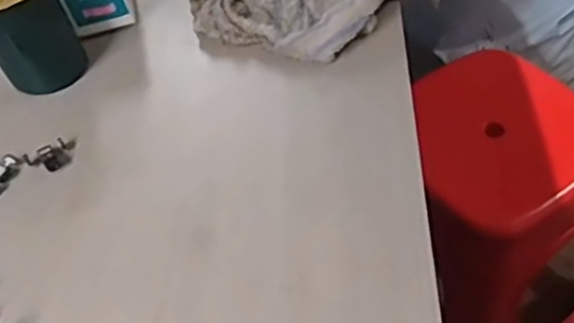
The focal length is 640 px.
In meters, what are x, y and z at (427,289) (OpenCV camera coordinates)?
(0.095, 0.086, 0.425)

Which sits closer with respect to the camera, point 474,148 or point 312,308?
point 312,308

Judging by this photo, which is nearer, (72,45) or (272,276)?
(272,276)

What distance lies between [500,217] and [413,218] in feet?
1.158

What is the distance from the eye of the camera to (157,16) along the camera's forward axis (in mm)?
659

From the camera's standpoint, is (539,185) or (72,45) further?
(539,185)

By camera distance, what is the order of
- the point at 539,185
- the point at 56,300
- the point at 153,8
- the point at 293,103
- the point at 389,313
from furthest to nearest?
the point at 539,185 → the point at 153,8 → the point at 293,103 → the point at 56,300 → the point at 389,313

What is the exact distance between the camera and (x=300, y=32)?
58.1cm

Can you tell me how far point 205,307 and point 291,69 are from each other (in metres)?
0.238

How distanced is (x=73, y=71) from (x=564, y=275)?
100.8 cm

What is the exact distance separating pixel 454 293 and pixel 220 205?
18.94 inches

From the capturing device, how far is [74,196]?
52.3cm

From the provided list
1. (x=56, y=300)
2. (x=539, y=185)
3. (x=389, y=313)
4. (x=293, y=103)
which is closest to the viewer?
(x=389, y=313)

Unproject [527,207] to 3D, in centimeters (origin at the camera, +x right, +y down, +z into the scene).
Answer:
(30.0, 5.8, 76.8)

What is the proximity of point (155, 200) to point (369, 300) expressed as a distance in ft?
0.604

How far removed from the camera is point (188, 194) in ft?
1.656

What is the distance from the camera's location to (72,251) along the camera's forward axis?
1.605 ft

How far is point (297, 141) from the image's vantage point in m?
0.519

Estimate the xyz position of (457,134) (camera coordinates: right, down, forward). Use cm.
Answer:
(23.0, -3.6, 83.6)

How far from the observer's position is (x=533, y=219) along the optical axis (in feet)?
2.484

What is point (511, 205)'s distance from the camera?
2.540 feet

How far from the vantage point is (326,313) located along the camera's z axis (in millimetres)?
430

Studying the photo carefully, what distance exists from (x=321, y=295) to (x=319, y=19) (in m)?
0.272
